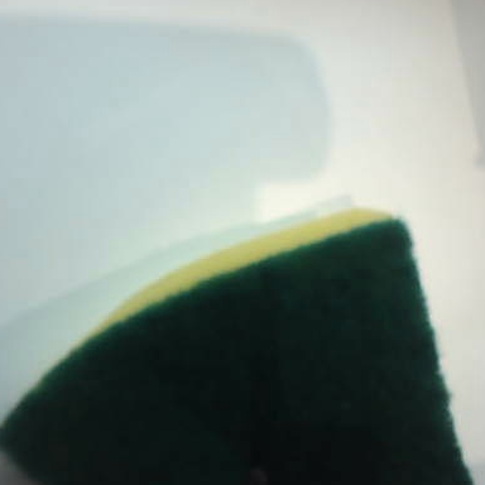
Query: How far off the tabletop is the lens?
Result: 103 millimeters
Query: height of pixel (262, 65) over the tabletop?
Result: 0 millimeters
